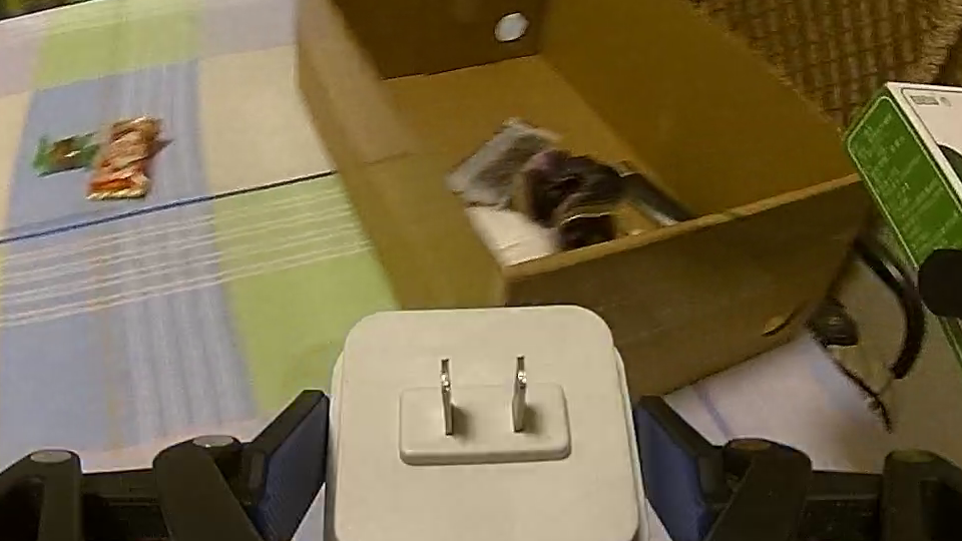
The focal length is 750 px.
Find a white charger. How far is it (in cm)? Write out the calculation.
Position in the image: (484, 480)
Opposite edges: (328, 462), (636, 454)
Size in pixels = √((636 − 328)² + (462 − 454)²) = 308 px
True size ≈ 5.2 cm
Depth = focal length × true size ÷ size in pixels = 750 × 5.2 ÷ 308 = 12.7 cm
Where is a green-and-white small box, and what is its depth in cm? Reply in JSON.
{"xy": [946, 173], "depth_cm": 19.2}
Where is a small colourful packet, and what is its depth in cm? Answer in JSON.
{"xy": [133, 141], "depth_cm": 46.3}
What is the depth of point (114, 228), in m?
0.426
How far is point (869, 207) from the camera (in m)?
0.345
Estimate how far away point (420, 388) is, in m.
0.130
